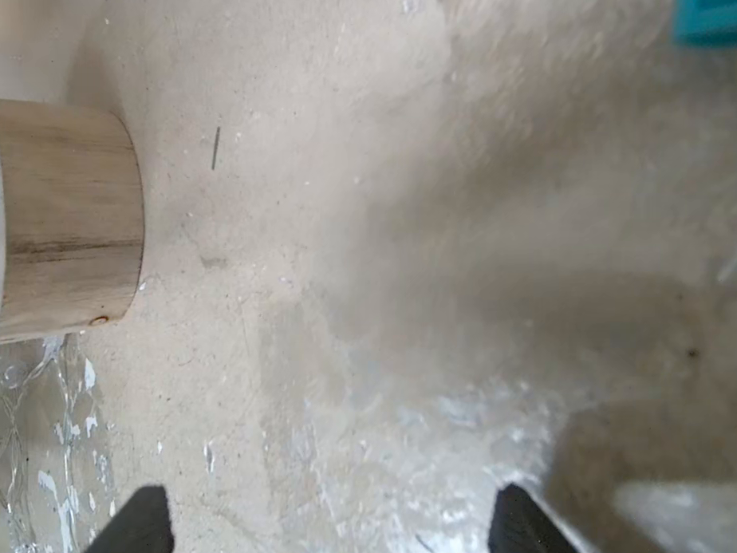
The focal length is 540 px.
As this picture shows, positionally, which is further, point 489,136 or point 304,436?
point 304,436

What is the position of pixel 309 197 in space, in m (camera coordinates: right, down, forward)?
(-0.016, -0.021, 0.144)

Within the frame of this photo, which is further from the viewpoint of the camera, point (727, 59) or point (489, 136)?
point (489, 136)

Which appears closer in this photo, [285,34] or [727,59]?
[727,59]

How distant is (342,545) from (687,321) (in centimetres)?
10.1

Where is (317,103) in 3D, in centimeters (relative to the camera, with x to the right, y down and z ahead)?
(-1.4, -4.3, 13.8)

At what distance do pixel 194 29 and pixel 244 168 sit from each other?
5.5 cm

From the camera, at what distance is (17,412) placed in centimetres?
35.8

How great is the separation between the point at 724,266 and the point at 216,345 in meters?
0.144

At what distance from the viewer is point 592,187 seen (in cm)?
9.6

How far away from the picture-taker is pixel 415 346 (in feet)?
0.411

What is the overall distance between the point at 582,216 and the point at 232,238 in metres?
0.109

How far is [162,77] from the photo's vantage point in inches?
7.54

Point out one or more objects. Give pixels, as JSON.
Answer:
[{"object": "string lights", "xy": [9, 448]}]

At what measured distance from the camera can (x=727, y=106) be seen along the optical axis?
8.2cm

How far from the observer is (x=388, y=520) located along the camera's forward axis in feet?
0.448

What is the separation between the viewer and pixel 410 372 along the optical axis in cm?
12.7

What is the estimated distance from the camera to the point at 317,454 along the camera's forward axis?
0.500 ft
